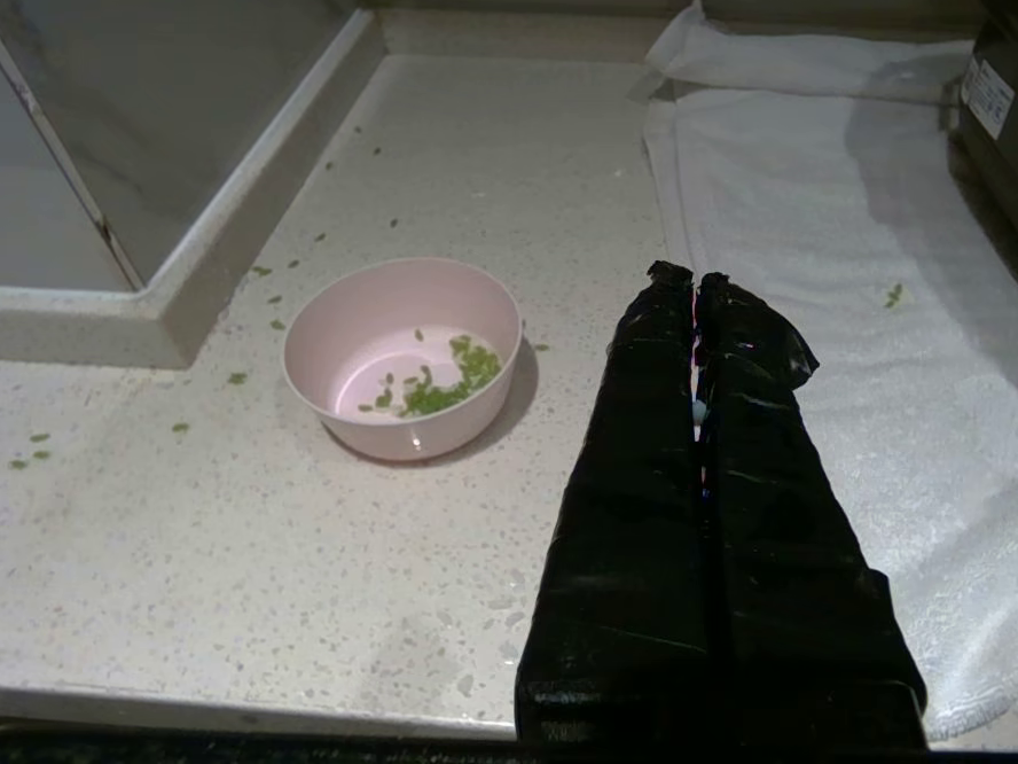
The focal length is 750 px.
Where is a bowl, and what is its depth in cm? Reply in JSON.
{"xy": [377, 326], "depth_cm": 42.3}
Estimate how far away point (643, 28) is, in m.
0.680
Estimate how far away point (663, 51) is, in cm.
60.8
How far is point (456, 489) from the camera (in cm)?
37.0
